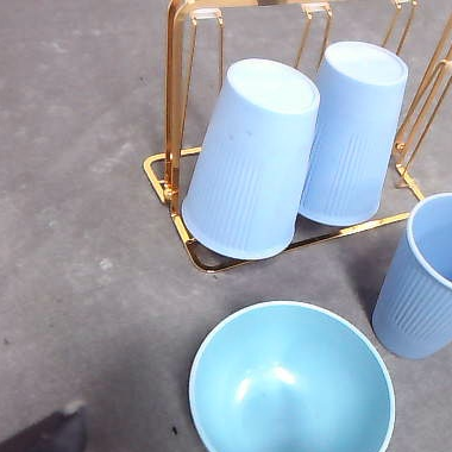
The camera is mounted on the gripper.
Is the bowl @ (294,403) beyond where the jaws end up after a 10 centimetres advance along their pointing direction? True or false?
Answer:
true
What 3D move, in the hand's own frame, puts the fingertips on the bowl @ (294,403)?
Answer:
right: 0.1 centimetres, down: 12.7 centimetres, forward: 20.2 centimetres
